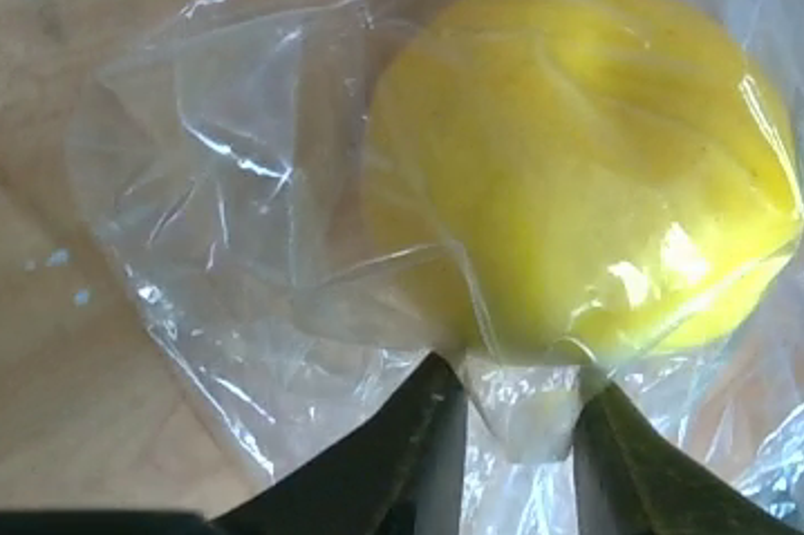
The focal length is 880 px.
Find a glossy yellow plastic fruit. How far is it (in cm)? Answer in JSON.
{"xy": [581, 180], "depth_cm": 13.4}
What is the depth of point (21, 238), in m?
0.126
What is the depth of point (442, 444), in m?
0.113
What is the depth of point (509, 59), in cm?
14.1
